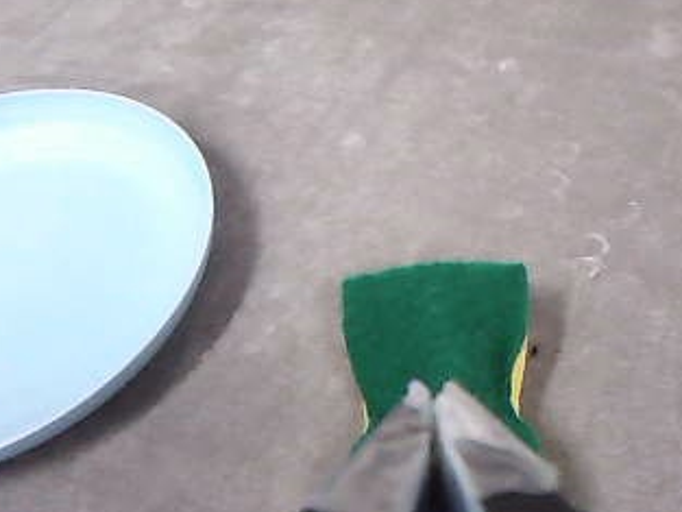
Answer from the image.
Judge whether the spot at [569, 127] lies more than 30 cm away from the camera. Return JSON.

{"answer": true}

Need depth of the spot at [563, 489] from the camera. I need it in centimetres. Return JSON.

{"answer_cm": 32.2}

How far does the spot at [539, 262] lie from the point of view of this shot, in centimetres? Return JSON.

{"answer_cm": 38.5}

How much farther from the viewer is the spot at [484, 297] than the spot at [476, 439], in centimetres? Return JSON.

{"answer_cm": 22.3}

